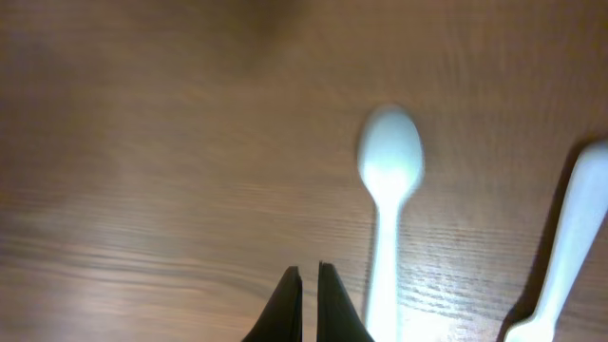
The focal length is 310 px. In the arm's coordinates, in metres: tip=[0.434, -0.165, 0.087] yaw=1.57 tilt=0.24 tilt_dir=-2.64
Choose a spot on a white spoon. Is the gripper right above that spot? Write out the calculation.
White spoon: at (391, 161)
Where the gripper would land: (320, 194)
Error right in the picture: about 0.040 m
Error up in the picture: about 0.022 m
Picture right, in the arm's axes = (cos(yaw), sin(yaw)) = (cos(1.57), sin(1.57)) = (0.001, 1.000)
Picture up, in the arm's axes = (-sin(yaw), cos(yaw)) = (-1.000, 0.001)
Move = error right * picture right + error up * picture up = 0.040 * (0.001, 1.000) + 0.022 * (-1.000, 0.001) = (-0.022, 0.040) m
New position = tip + move = (0.434, -0.165) + (-0.022, 0.040) = (0.412, -0.125) m
Distance to move = sqrt((-0.022)^2 + 0.040^2) = 0.046 m
Lined up (within 0.02 m)? 0.046 >= 0.02, so no
